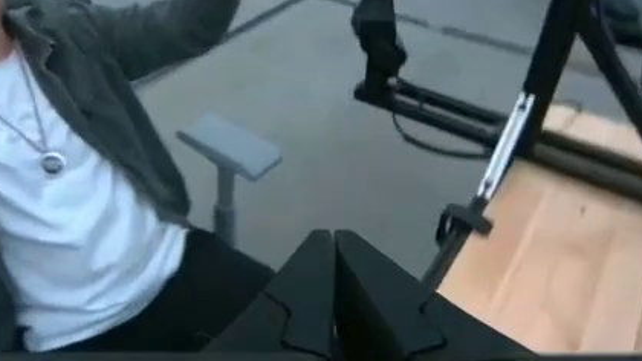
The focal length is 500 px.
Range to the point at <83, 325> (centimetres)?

Close to 77.0 cm.

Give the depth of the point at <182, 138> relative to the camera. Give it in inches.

That's 40.8 in.

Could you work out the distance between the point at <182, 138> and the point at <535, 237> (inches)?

Straight line: 27.9 in.

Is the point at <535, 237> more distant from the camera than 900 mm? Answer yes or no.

no

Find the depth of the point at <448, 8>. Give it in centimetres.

Its depth is about 304.7 cm.

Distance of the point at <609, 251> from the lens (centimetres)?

Somewhere near 62.4 cm.

